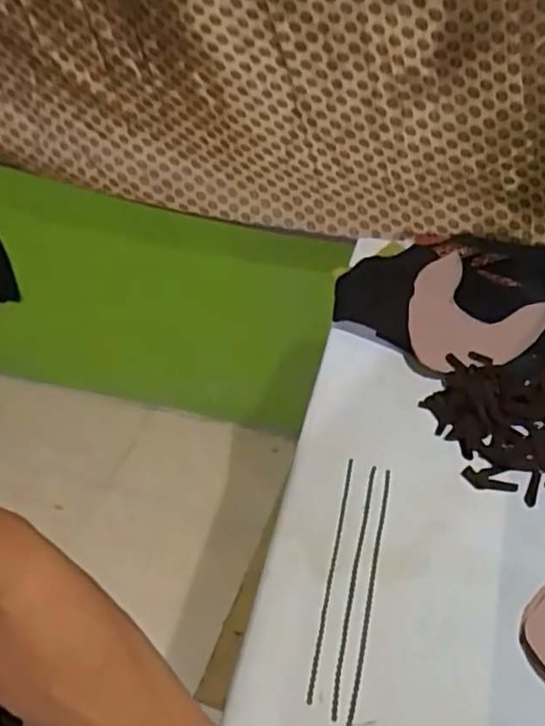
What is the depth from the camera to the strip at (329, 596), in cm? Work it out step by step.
Edge pixels: (350, 459), (309, 703)
Actual span parallel to the image plane ~ 23.6 cm
Span in pixels = sqrt((350 - 309)**2 + (703 - 459)**2) = 247 px
Focal length ~ 680 px
Depth = focal length * actual span / span in pixels = 680 * 23.6 / 247 = 65.0 cm
